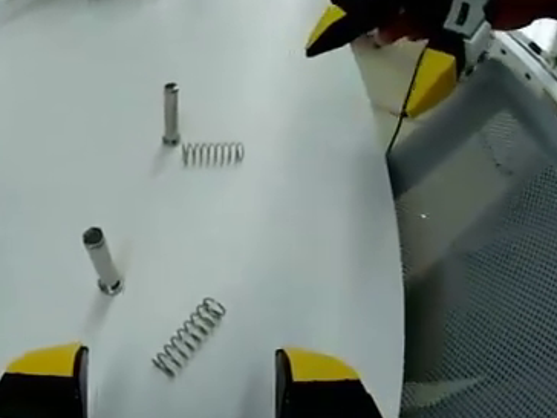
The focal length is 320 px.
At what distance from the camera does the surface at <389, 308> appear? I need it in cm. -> It's about 22.7cm away.
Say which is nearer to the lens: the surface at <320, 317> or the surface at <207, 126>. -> The surface at <320, 317> is in front.
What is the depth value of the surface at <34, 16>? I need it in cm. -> Somewhere near 43.4cm.
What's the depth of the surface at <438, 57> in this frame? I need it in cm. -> I'd say 16.5cm.
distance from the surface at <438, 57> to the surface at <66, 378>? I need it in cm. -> About 23.1cm, straight-line.
